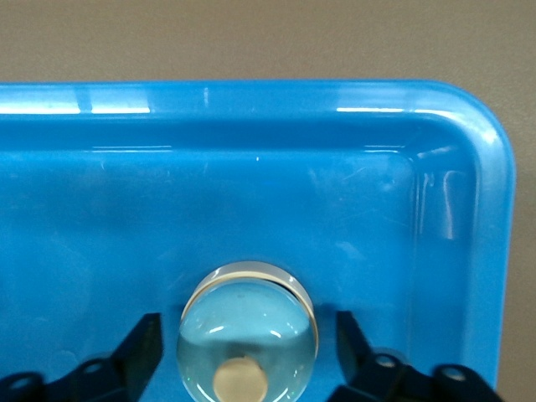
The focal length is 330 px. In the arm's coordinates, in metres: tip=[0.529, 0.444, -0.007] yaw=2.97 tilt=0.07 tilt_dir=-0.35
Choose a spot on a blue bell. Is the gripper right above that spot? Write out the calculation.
Blue bell: at (247, 331)
Going straight down, the gripper lands at: (248, 320)
Error right in the image ≈ 0.005 m
Error up in the image ≈ 0.015 m, after correcting for the viewing angle (in raw pixels, the point is below the landing spot)
Image right, in the arm's axes = (cos(yaw), sin(yaw)) = (cos(2.97), sin(2.97)) = (-0.985, 0.171)
Image up, in the arm's axes = (-sin(yaw), cos(yaw)) = (-0.171, -0.985)
Move = error right · image right + error up · image up = 0.005 · (-0.985, 0.171) + 0.015 · (-0.171, -0.985) = (-0.007, -0.014) m
Target = tip + move = (0.529, 0.444) + (-0.007, -0.014) = (0.522, 0.430) m
Length of the move = √((-0.007)² + (-0.014)²) = 0.016 m
Lined up (within 0.02 m)? 0.016 < 0.02, so yes
